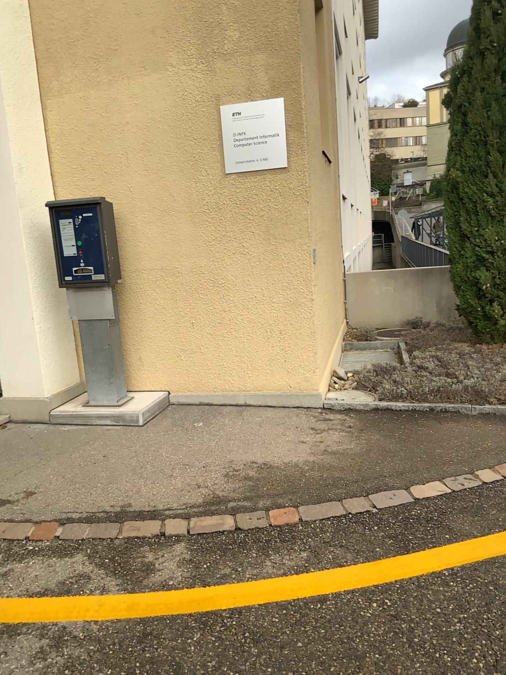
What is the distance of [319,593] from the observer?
7.73 feet

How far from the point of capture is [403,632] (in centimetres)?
213

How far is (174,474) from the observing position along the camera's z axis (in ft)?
11.6

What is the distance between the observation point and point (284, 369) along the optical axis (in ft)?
15.3

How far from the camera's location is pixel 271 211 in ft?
14.6

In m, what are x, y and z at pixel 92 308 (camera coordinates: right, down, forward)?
(-1.30, -0.18, 4.57)

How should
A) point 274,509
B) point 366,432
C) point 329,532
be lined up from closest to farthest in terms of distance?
point 329,532, point 274,509, point 366,432

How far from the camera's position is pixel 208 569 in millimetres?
2561

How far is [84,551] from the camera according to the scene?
277cm

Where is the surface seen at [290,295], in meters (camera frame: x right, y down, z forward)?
(0.31, -0.28, 4.53)

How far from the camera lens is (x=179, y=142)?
14.8ft

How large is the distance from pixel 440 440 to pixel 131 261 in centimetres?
283

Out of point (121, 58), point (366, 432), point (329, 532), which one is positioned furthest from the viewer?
point (121, 58)

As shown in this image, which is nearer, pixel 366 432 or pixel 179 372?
pixel 366 432

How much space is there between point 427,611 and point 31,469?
2627 mm

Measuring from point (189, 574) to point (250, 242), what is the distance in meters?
2.72

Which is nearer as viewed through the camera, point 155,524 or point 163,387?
point 155,524

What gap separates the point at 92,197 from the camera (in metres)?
4.69

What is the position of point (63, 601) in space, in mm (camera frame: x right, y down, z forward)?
(-764, 1097, 2268)

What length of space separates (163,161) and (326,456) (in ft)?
8.72

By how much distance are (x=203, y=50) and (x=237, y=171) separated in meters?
0.95

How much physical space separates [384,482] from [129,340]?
2.55m

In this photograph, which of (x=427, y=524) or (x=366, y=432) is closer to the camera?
(x=427, y=524)
